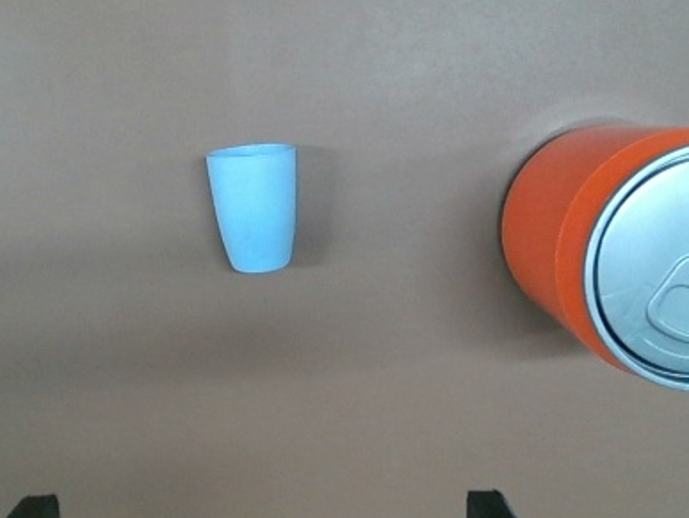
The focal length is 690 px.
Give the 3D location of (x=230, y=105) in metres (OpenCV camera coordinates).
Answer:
(-0.104, -0.140, 0.622)

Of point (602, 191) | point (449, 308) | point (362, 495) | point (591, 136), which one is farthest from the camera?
point (362, 495)

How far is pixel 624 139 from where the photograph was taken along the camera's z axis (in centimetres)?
49.3

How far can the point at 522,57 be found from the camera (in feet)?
2.00

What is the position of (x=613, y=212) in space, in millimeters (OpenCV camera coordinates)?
(169, -29, 442)

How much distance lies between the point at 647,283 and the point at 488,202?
21.0 centimetres

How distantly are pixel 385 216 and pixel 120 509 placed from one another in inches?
16.26

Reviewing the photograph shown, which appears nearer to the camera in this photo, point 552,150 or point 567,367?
point 552,150

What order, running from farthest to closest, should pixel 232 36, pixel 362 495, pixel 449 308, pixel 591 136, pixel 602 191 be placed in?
pixel 362 495 > pixel 449 308 > pixel 232 36 > pixel 591 136 > pixel 602 191

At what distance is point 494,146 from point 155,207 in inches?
12.50

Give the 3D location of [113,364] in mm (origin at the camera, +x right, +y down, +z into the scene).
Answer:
(-231, 105, 677)

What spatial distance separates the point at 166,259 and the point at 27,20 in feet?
0.82

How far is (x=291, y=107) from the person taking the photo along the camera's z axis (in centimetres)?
62.2

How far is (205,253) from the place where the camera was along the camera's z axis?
652 millimetres

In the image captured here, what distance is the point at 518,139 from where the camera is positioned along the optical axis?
2.053ft

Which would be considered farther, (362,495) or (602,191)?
(362,495)

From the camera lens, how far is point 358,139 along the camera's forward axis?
0.63 meters

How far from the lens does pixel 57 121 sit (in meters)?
0.63

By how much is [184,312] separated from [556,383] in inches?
14.42

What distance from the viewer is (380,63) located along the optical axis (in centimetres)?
61.3

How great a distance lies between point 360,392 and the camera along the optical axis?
67.9 cm

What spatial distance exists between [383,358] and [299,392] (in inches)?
3.52
